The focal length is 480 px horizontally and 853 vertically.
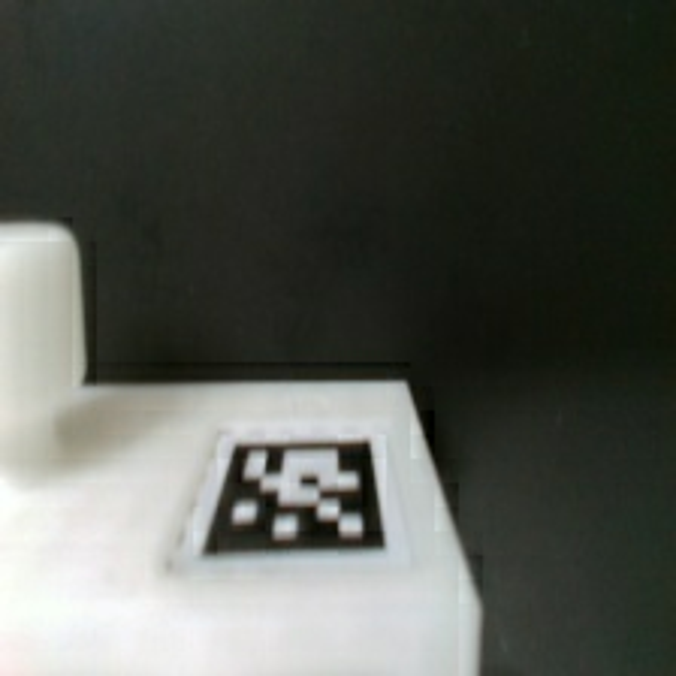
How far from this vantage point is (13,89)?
3.89 inches
